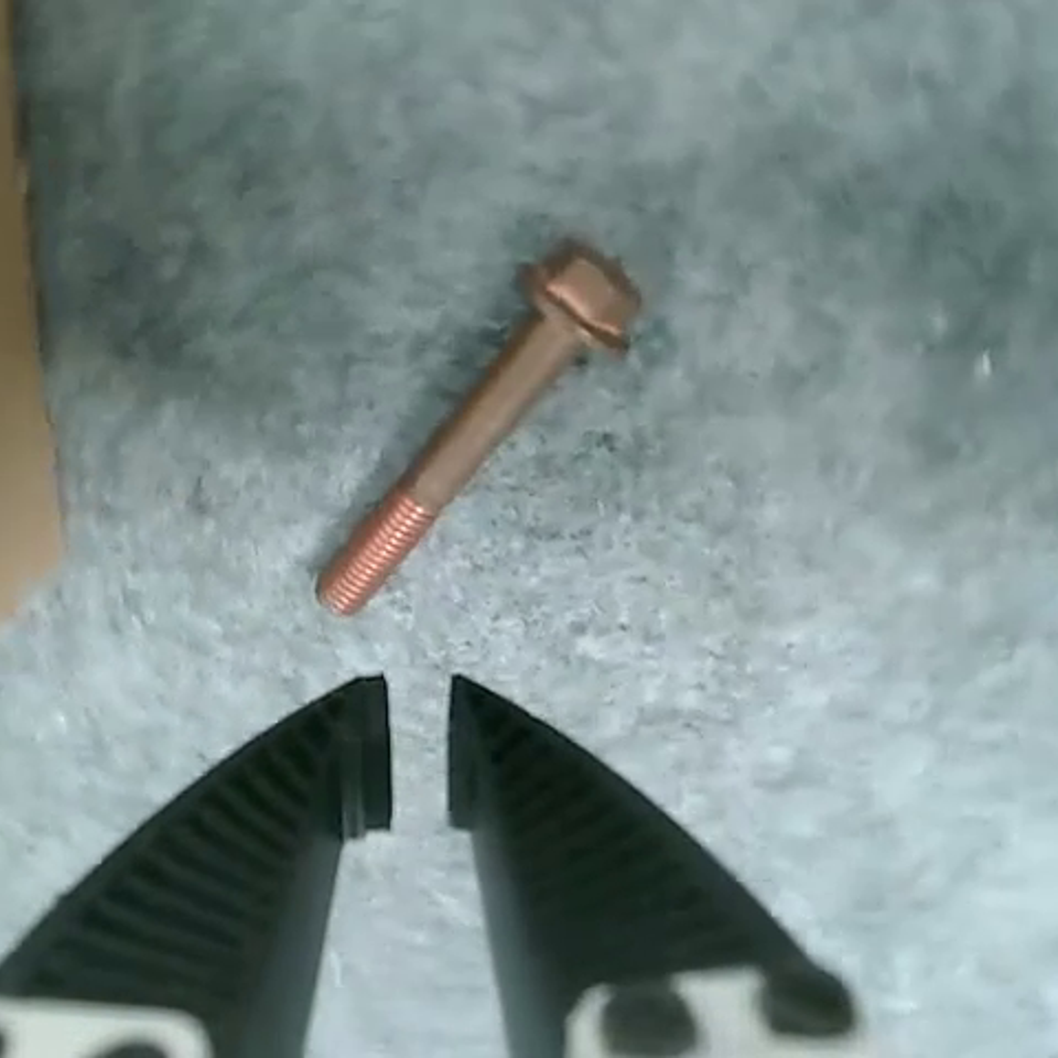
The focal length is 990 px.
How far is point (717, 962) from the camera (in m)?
0.080
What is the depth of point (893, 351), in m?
0.157
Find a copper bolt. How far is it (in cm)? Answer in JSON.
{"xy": [477, 430], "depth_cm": 16.7}
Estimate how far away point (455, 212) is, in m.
0.156
